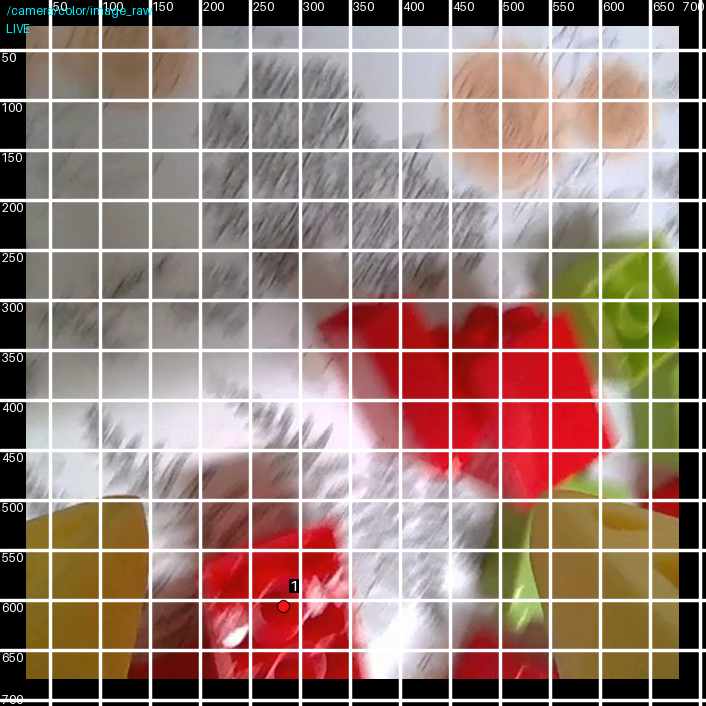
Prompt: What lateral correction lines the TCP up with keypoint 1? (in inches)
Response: Best guess: 0.5 in to the left.

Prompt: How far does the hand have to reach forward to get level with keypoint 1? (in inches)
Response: That'd be 1.1 in.

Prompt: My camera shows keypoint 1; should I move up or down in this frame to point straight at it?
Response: Down in the wrist-cam view.

